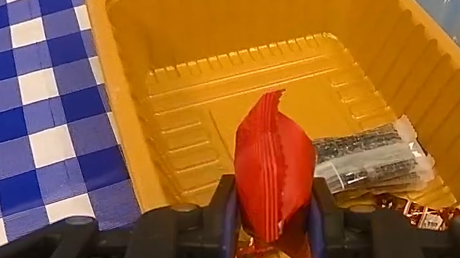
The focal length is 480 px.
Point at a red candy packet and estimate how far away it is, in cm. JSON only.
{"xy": [273, 146], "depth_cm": 13.2}
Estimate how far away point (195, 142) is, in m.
0.30
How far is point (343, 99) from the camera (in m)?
0.34
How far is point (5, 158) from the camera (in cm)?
26.7
